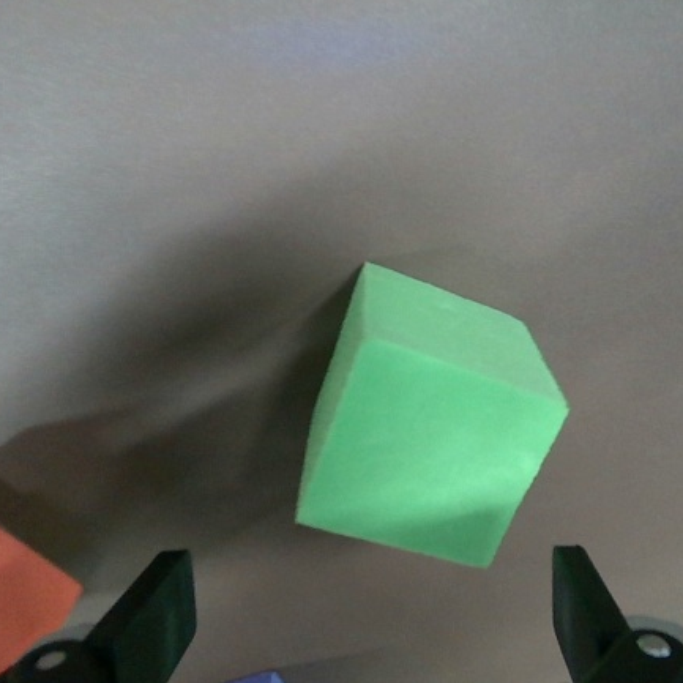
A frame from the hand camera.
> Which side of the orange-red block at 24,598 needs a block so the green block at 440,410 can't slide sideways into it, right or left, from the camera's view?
right
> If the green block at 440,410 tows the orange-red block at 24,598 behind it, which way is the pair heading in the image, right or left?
right
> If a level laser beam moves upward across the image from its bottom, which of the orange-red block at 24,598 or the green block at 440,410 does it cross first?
the orange-red block
